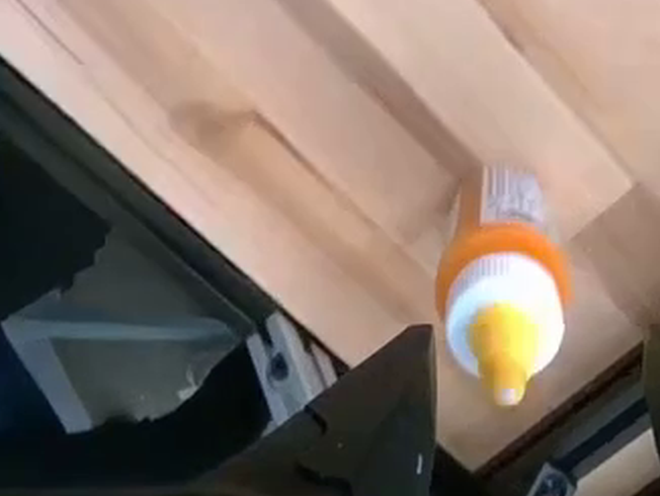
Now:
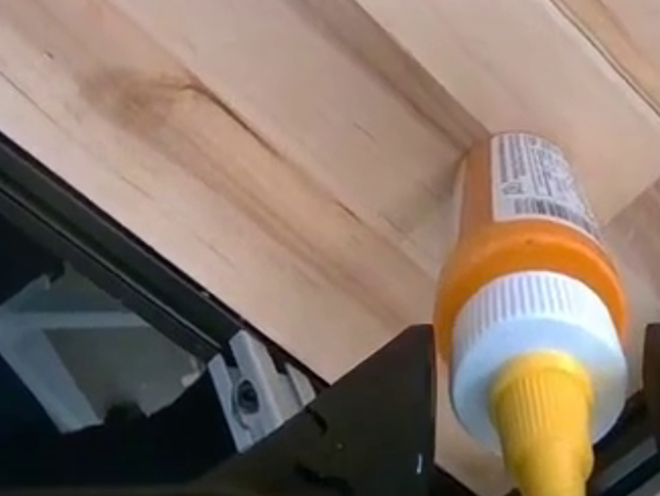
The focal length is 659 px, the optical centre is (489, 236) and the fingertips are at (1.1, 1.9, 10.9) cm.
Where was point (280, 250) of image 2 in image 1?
[312, 249]
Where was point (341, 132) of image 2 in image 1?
[364, 159]
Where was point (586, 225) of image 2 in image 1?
[551, 236]
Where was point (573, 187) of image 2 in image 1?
[543, 207]
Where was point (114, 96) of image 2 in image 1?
[194, 124]
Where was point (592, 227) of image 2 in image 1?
[556, 240]
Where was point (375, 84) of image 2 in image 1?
[395, 123]
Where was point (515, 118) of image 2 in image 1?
[501, 151]
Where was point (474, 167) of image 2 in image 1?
[468, 187]
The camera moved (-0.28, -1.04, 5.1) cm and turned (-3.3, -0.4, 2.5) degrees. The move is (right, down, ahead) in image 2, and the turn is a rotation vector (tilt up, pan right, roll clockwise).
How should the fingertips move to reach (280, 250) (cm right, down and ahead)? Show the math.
In image 1: (312, 249)
Lens distortion: small
With the camera's turn undone = (312, 249) rotated by (3.3, 0.4, -2.5) degrees = (317, 219)
Shift in x = 317 − 280 = 37 px
Pixels from centre = 317 − 489 = -172 px
Depth = (focal length × move right − pixels from centre × move ahead) / shift = (659 × (-0.28) − (-172) × 5.1) / 37 = (-184.52 − (-877.2)) / 37 = 692.68 / 37 = 18.7 cm
Right of the camera = (x − centre x) × depth / focal length = (280 − 489) × 18.7 / 659 = -5.9 cm
Down from the camera = (y − centre y) × depth / focal length = (250 − 236) × 18.7 / 659 = 0.4 cm
From the fingertips = (right, down, depth) − fingertips = (-5.9, 0.4, 18.7) − (1.1, 1.9, 10.9) = (-7.0, -1.5, 7.8) cm
Between the fingers? no
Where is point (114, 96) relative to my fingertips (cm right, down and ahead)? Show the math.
In image 1: (194, 124)
Lens distortion: small
With the camera's turn undone = (194, 124) rotated by (3.3, 0.4, -2.5) degrees = (191, 98)
Shift in x = 191 − 114 = 77 px
Pixels from centre = 191 − 489 = -298 px
Depth = (focal length × move right − pixels from centre × move ahead) / shift = (659 × (-0.28) − (-298) × 5.1) / 77 = (-184.52 − (-1519.8)) / 77 = 1335.28 / 77 = 17.3 cm
Right of the camera = (x − centre x) × depth / focal length = (114 − 489) × 17.3 / 659 = -9.8 cm
Down from the camera = (y − centre y) × depth / focal length = (96 − 236) × 17.3 / 659 = -3.7 cm
From the fingertips = (right, down, depth) − fingertips = (-9.8, -3.7, 17.3) − (1.1, 1.9, 10.9) = (-10.9, -5.6, 6.4) cm
Between the fingers? no
